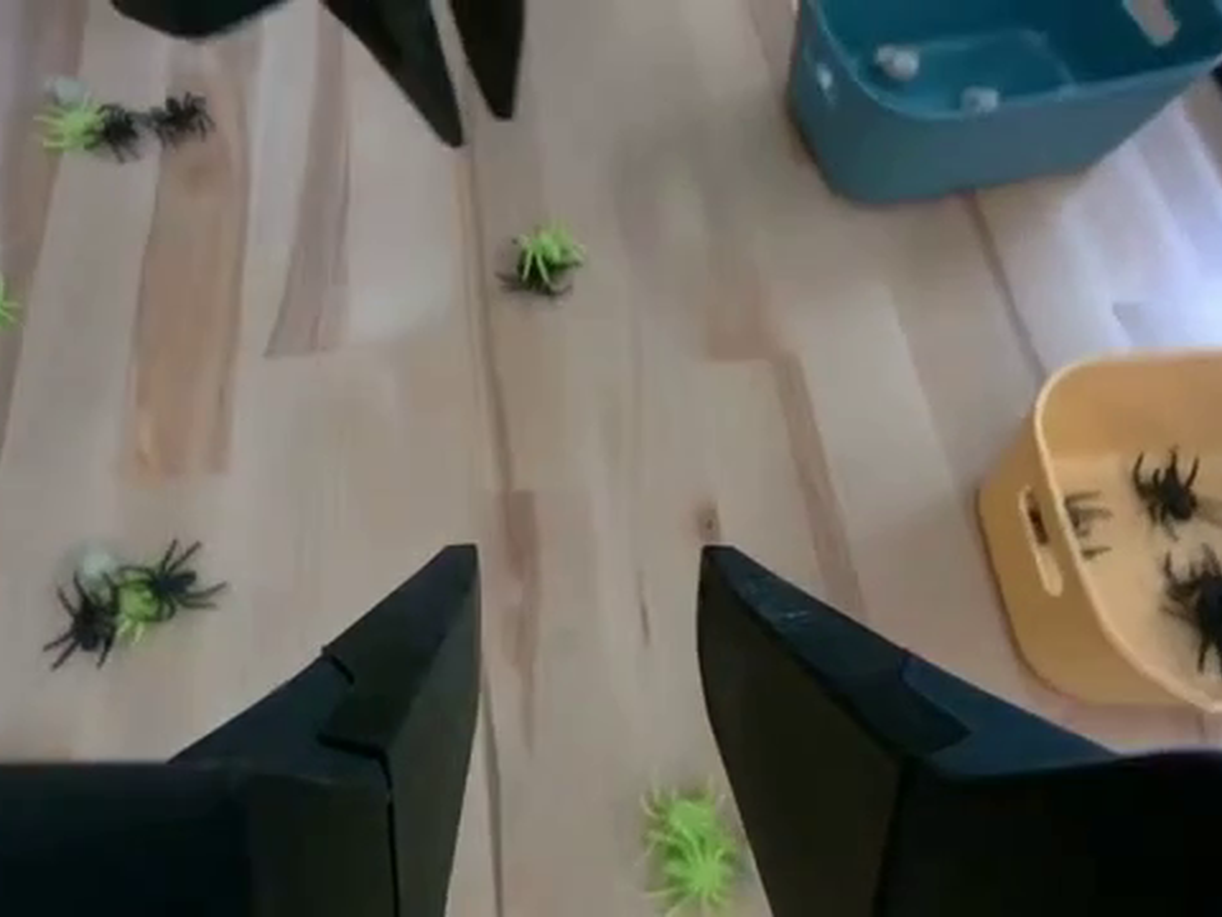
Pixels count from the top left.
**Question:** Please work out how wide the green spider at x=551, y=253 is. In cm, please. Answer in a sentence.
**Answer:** For the green spider at x=551, y=253, the width is 2.7 centimetres.

